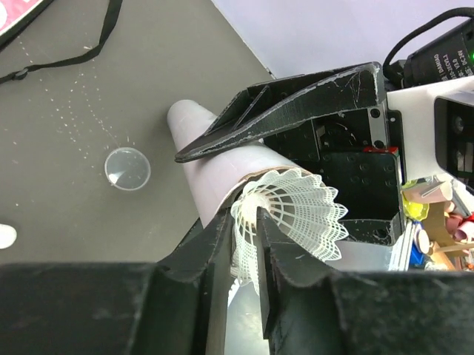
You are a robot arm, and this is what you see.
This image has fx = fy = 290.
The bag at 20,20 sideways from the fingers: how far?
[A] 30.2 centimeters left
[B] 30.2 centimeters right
[A]
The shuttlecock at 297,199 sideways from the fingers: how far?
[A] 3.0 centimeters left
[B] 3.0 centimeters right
[B]
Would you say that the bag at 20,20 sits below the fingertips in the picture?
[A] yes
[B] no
[B]
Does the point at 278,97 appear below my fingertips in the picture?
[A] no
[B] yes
[A]
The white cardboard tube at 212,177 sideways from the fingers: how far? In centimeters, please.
1.6 centimeters left
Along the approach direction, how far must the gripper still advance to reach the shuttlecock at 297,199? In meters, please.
0.012 meters
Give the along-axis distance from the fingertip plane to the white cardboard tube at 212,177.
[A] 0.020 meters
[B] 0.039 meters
[A]
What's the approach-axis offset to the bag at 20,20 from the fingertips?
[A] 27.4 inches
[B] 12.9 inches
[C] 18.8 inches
[B]
